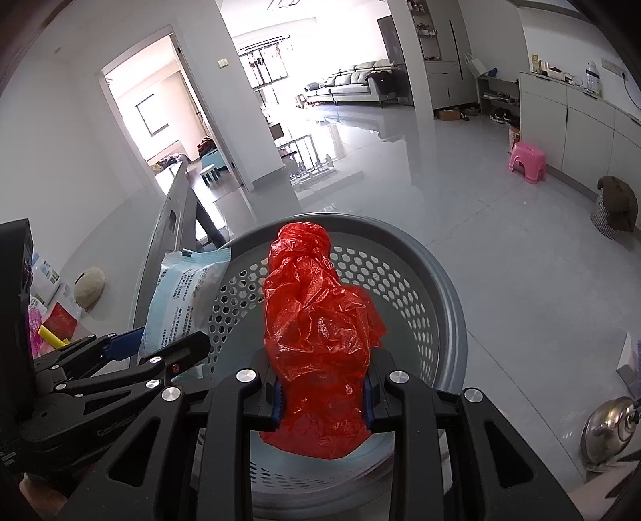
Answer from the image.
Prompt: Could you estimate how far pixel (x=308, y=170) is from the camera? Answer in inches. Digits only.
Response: 85.8

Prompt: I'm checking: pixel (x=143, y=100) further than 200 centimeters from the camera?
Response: Yes

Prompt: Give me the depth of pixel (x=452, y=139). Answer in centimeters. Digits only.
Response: 195.2

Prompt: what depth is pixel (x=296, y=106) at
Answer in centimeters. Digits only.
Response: 517.7

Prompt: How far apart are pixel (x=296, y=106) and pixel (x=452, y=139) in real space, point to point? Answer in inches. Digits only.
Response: 186.9

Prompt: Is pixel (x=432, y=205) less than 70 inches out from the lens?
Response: Yes

